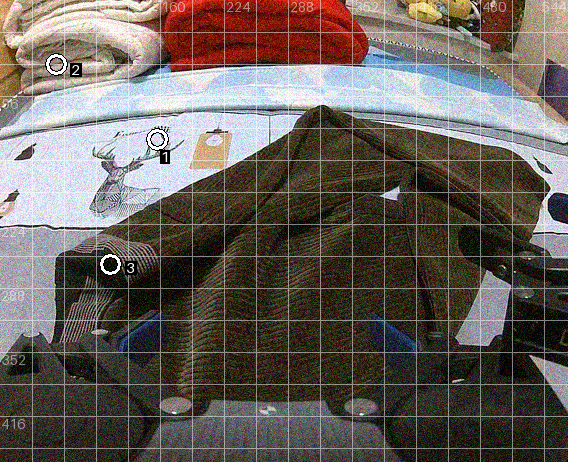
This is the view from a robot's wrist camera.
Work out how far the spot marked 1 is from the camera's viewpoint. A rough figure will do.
approximately 536 millimetres
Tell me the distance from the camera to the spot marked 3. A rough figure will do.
approximately 272 millimetres
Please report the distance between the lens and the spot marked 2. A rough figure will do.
approximately 696 millimetres
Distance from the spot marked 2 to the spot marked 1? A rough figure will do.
approximately 620 millimetres
